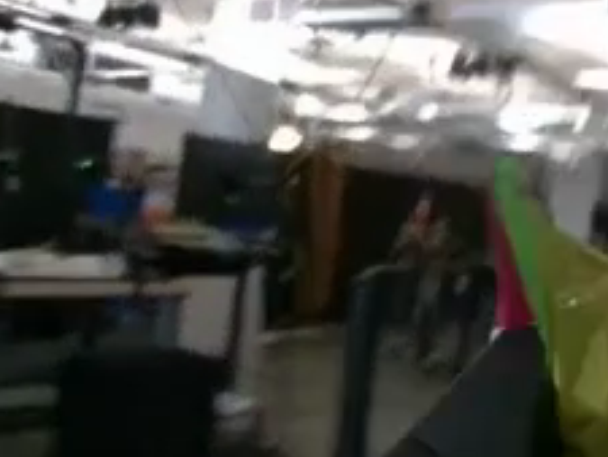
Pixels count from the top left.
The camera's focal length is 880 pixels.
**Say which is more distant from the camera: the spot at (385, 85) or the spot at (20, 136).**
the spot at (385, 85)

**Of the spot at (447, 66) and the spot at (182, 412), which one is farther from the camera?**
the spot at (447, 66)

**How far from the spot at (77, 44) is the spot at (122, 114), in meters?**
0.4 m

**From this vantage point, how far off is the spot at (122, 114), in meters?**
5.1 m

